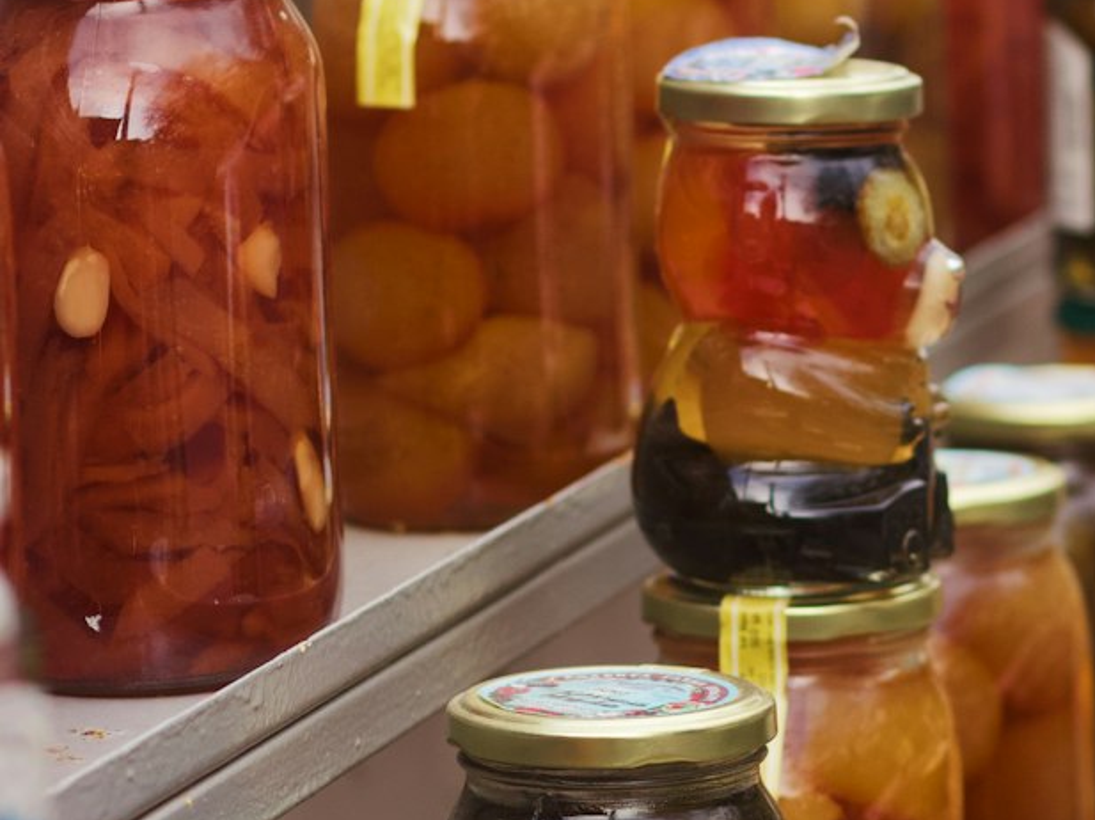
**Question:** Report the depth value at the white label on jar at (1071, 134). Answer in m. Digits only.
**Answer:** 1.91

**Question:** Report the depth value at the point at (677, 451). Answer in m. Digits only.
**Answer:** 1.48

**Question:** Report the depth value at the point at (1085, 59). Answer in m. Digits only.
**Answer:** 1.90

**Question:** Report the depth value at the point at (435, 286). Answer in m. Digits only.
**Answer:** 1.48

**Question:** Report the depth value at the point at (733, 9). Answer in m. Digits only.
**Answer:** 1.66

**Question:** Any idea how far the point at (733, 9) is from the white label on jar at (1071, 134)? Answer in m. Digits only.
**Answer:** 0.27

